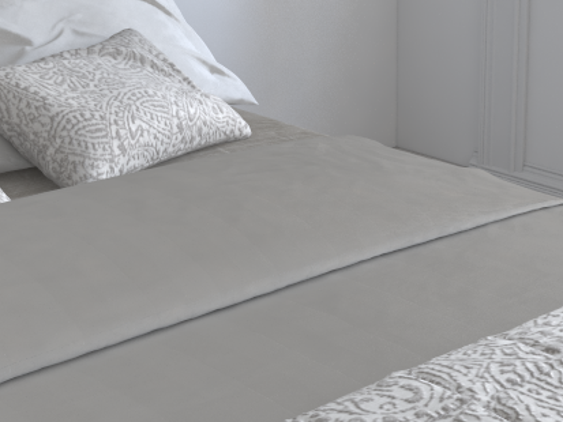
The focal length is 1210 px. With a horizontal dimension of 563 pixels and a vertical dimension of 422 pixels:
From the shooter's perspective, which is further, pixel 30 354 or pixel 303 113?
pixel 303 113

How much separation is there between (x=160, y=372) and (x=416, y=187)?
697 millimetres

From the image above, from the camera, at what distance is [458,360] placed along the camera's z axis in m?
1.32

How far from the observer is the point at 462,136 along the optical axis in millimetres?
4060

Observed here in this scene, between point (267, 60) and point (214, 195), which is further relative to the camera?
point (267, 60)

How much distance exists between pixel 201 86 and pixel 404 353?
134 centimetres

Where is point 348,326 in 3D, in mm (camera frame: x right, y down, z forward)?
(82, 141, 1519)

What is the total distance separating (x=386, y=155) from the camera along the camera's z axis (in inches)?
87.5

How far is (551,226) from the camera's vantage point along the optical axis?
1.91 metres

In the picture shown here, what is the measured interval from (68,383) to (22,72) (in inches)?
36.8

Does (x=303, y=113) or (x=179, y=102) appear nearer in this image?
(x=179, y=102)

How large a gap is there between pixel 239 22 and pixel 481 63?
796 millimetres

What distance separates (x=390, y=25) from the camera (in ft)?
13.7

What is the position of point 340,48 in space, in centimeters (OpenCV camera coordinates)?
(20, -55, 404)

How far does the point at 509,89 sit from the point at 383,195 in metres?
2.03

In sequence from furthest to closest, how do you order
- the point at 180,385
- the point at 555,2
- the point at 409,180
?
1. the point at 555,2
2. the point at 409,180
3. the point at 180,385

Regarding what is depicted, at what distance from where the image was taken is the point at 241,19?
12.3 ft

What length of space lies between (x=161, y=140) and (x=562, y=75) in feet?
5.98

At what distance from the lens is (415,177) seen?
6.64ft

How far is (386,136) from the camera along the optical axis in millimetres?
4281

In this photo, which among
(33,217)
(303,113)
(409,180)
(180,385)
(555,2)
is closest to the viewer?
(180,385)

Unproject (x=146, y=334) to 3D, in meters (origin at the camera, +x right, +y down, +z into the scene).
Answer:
(-0.17, 0.16, 1.56)

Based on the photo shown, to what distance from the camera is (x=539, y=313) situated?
1.56 metres
